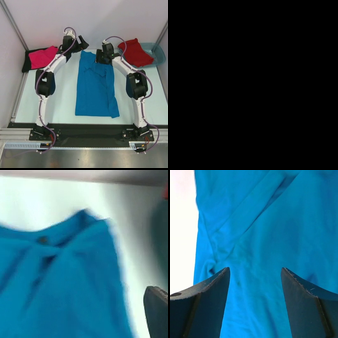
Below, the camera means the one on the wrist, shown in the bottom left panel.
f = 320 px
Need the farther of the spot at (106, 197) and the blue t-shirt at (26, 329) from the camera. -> the spot at (106, 197)
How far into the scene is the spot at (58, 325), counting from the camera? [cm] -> 35.8 cm
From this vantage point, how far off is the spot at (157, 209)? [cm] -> 53.2 cm
